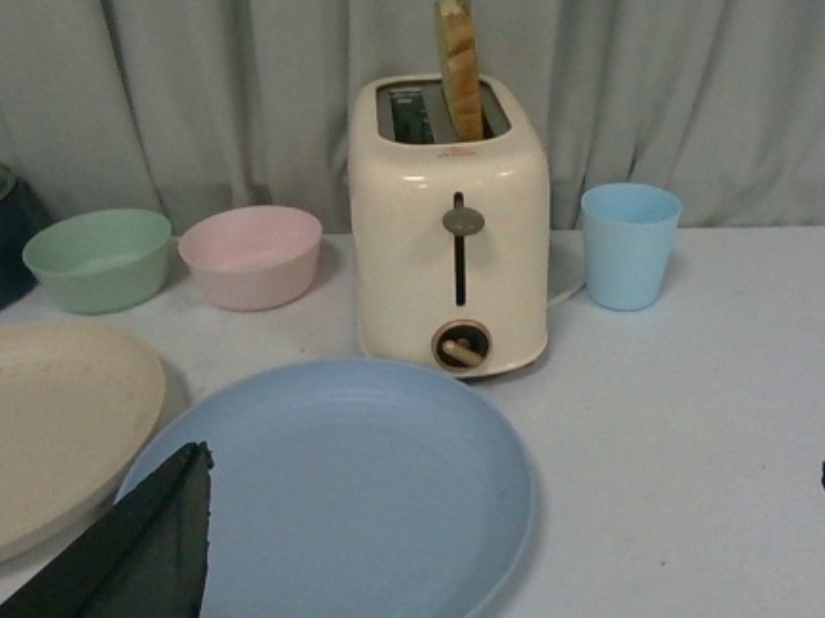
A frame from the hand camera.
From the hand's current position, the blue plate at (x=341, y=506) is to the left.
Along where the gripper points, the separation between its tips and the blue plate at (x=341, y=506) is 228 mm.
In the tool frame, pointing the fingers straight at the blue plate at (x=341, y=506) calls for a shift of 57 mm to the left and 255 mm down.
